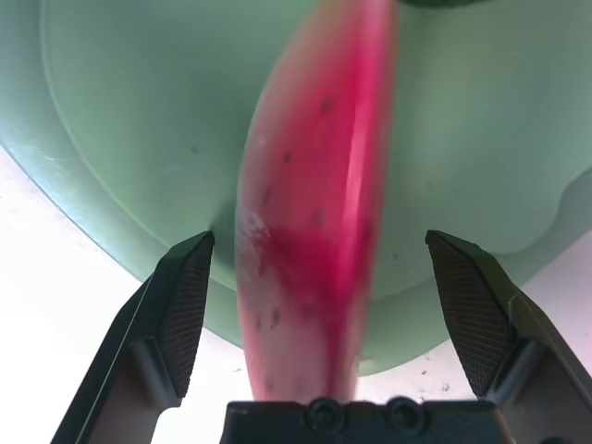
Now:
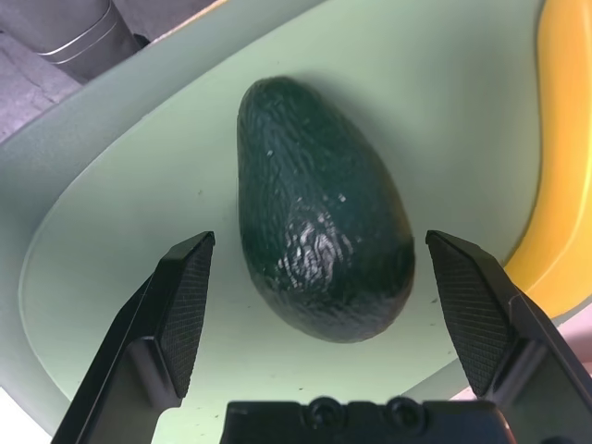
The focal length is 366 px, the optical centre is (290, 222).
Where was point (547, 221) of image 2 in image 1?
out of view
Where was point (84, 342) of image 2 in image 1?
[149, 150]
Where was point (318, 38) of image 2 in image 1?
out of view
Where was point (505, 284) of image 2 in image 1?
on the gripper
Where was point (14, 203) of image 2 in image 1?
out of view
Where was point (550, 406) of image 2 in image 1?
on the gripper
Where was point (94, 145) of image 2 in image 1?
out of view
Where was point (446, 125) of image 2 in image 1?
out of view
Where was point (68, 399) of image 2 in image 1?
[147, 229]
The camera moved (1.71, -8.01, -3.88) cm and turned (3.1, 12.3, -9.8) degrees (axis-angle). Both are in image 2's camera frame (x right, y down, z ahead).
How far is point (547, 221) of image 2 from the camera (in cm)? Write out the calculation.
Same point in image 1: out of view, so can't triangulate
Depth: about 16.9 cm
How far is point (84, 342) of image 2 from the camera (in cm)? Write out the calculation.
Same point in image 1: (149, 150)
Lens distortion: small
Corrected for the turn = (149, 150) rotated by (-3.1, -12.3, 9.8) degrees = (67, 131)
Parallax in y = 131 - 342 = -211 px
Pixels from centre = 131 - 222 = -91 px
Depth = (focal length * move down - pixels from centre * move ahead) / parallax = (366 * (-8.01) - (-91) * (-3.88)) / (-211) = (-2931.66 - 353.08) / (-211) = -3284.74 / (-211) = 15.6 cm
